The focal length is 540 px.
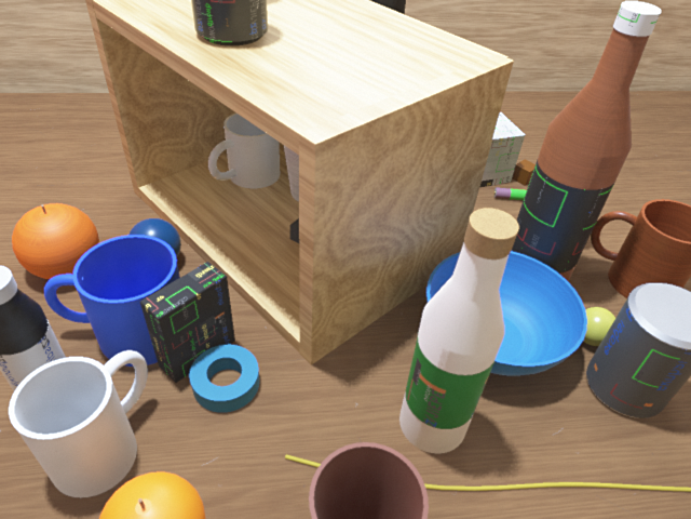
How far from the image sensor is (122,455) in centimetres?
42.6

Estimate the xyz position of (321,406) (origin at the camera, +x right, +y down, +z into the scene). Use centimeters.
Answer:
(-2.2, 13.4, 49.7)

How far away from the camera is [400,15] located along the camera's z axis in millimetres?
554

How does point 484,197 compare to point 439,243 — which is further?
point 484,197

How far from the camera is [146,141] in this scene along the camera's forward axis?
0.667 metres

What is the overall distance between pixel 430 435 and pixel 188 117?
48.5 centimetres

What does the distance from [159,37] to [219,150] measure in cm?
18.8

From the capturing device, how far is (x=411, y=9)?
923mm

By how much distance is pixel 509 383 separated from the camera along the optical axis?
1.728 ft

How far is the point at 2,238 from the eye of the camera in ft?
2.092

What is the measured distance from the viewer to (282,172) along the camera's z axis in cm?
73.8

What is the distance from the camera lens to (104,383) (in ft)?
1.389

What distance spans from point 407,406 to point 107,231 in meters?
0.423

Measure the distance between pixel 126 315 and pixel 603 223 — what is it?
51.0 cm

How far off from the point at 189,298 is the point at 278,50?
0.228 m

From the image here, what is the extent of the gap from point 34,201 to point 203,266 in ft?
1.128

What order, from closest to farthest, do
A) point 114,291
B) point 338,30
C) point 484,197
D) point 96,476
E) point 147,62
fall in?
point 96,476, point 338,30, point 114,291, point 147,62, point 484,197

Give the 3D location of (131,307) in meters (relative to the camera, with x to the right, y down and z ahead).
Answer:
(-0.183, 0.041, 0.465)

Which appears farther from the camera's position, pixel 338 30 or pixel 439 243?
pixel 439 243

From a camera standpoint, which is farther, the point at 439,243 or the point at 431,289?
the point at 439,243

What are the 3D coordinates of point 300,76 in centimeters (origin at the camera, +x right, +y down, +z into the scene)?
(-3.6, -14.8, 43.8)

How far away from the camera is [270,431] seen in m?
0.476

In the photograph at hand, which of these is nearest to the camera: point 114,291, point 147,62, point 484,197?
point 114,291
